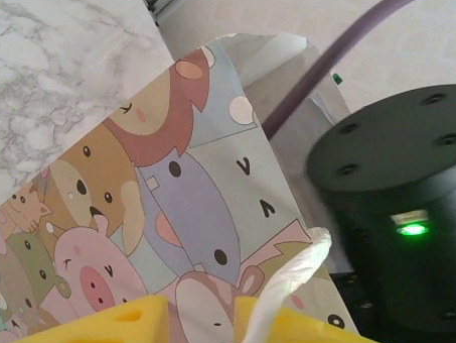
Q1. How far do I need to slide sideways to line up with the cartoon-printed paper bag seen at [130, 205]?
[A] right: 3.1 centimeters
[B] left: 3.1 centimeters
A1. [B] left: 3.1 centimeters

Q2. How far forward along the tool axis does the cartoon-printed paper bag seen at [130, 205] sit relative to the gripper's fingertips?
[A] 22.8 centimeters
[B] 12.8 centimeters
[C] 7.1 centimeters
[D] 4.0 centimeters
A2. [C] 7.1 centimeters

